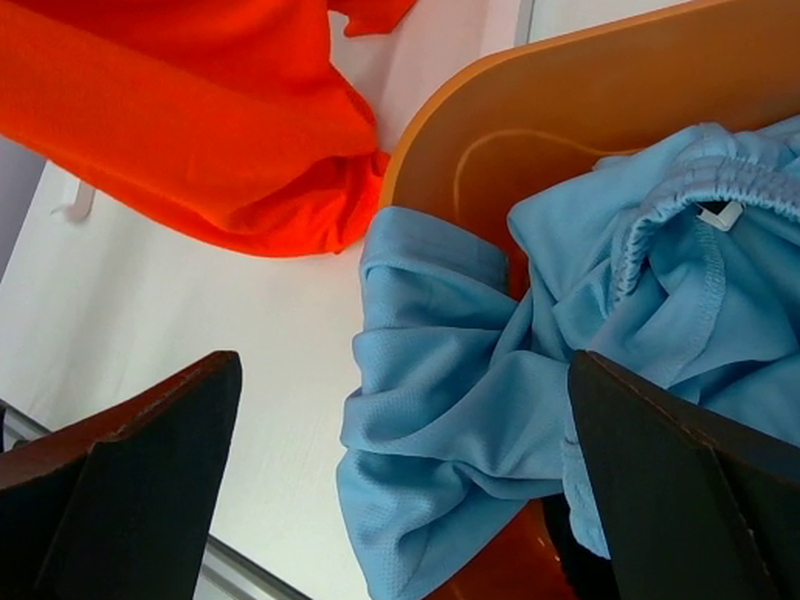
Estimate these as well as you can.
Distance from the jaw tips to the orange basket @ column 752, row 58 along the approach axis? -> 6.5 inches.
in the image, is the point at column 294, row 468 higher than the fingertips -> No.
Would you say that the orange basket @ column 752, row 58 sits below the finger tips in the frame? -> No.
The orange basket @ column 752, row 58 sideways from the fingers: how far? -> Right 6.1 inches.
